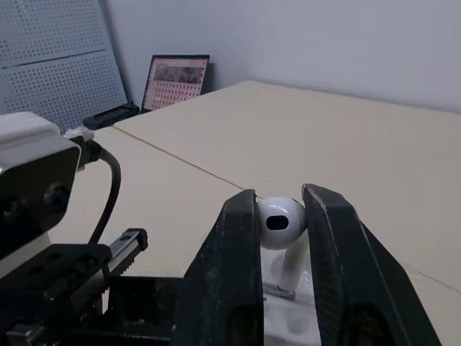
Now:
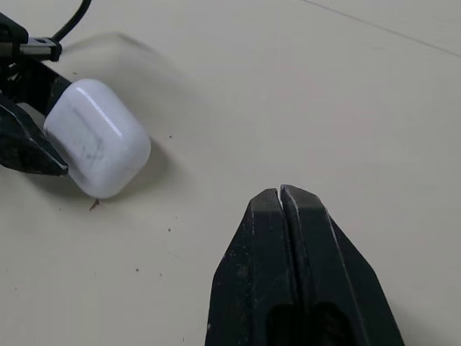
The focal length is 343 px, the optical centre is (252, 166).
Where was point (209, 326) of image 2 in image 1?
on the gripper
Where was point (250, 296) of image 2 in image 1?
on the gripper
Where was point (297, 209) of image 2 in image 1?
on the gripper
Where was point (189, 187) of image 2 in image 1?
out of view
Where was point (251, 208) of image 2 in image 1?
on the gripper
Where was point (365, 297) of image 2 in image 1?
on the gripper
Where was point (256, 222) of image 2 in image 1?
on the gripper
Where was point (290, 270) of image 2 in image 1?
on the gripper
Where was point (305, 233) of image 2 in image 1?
on the gripper
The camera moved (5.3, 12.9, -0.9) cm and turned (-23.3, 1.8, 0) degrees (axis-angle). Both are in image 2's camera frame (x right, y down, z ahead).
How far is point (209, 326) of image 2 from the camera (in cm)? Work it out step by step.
In image 1: it moves with the camera, so can't triangulate
Estimated depth ≈ 5.6 cm
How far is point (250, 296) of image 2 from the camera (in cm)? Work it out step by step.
In image 1: it moves with the camera, so can't triangulate
Estimated depth ≈ 6.0 cm
